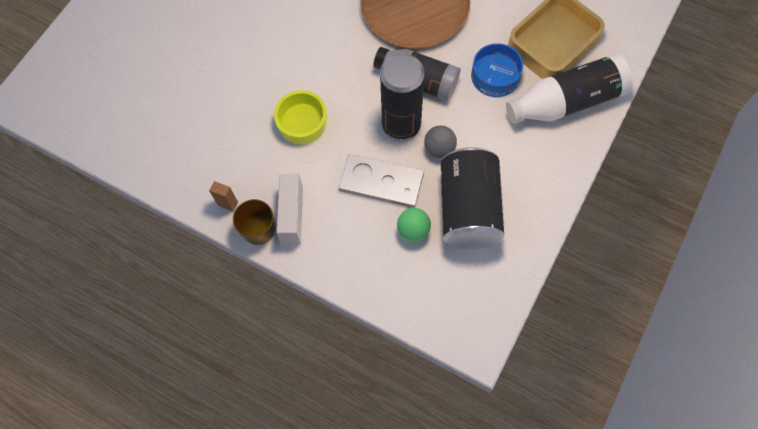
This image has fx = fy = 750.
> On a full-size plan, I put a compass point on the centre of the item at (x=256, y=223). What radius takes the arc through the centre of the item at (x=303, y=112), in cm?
16
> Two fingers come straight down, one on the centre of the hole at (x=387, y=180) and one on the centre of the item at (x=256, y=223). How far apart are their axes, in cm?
18
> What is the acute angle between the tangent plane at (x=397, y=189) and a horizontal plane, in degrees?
1
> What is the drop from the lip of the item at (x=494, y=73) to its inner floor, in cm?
2
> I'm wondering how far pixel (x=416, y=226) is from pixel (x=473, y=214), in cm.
7
